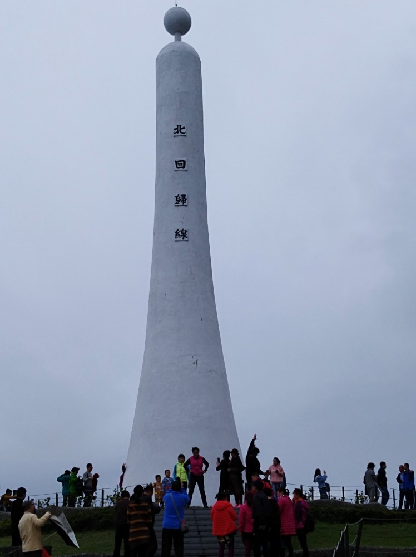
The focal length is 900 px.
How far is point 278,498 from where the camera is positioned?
12.7 meters

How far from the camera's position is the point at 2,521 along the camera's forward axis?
18234 millimetres

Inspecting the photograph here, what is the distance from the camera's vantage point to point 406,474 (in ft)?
64.8

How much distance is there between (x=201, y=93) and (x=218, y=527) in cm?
1479

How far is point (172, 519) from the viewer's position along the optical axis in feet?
38.9

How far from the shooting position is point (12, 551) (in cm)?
1166

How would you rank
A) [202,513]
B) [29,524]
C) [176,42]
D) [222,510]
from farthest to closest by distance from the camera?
[176,42]
[202,513]
[222,510]
[29,524]

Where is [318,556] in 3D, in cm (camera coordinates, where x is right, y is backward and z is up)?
(161, -1317, -406)

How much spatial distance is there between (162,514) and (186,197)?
31.0 ft

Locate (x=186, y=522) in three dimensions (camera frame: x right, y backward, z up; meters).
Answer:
(-0.37, -15.58, -4.21)

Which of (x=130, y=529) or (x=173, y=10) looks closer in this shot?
(x=130, y=529)

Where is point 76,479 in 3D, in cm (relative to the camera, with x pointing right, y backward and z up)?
(-283, -1936, -431)

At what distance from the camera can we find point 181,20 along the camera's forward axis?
2497cm

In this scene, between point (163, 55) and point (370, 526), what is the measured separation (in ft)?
44.6

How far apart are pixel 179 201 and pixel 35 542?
1390cm

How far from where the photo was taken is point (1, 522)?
17.9 m

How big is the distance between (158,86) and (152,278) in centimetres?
526

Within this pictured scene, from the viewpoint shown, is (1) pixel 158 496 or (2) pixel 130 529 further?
(1) pixel 158 496

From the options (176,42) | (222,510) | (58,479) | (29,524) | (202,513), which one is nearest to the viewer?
(29,524)

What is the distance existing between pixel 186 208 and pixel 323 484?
7677 millimetres

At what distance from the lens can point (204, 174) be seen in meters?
23.8

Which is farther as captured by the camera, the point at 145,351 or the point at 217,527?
the point at 145,351

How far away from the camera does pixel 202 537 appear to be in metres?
14.7
